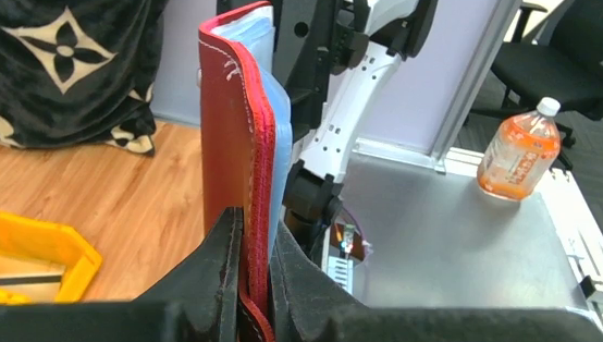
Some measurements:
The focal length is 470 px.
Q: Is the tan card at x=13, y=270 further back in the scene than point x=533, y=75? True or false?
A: False
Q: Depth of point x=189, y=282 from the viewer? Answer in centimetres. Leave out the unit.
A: 8.9
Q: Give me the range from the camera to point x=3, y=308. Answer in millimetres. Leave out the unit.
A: 32
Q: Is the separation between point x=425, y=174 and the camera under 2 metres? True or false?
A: True
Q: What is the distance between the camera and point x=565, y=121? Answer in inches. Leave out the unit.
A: 118.1
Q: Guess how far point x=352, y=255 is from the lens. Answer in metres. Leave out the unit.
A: 0.762
